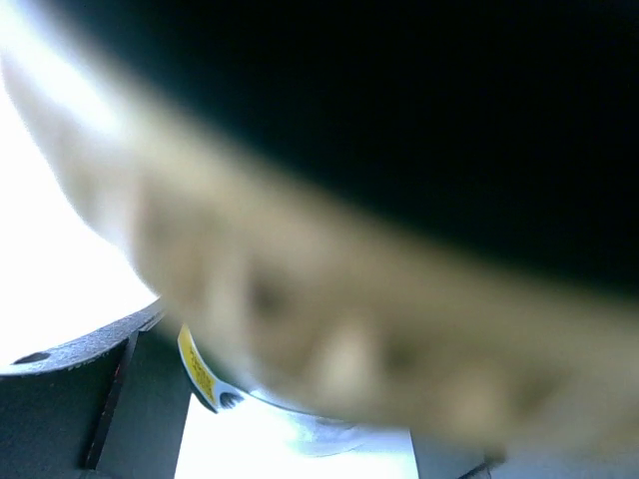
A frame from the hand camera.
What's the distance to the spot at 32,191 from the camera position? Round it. around 8 inches
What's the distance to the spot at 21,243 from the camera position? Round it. around 7 inches
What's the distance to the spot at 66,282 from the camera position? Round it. around 7 inches
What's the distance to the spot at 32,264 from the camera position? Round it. around 7 inches
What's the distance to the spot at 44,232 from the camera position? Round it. around 8 inches
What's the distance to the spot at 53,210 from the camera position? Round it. around 8 inches
